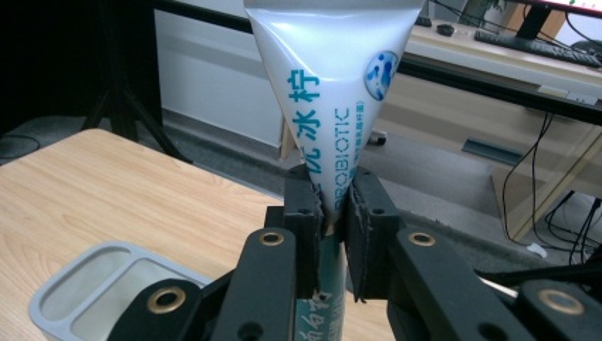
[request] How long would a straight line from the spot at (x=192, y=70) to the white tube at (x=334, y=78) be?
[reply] Approximately 5.4ft.
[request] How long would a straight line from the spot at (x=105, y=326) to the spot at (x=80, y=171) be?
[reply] Approximately 1.2ft.
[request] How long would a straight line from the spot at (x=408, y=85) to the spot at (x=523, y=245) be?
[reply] Approximately 2.9ft.
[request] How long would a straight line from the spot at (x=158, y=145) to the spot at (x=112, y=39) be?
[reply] Approximately 1.8ft.
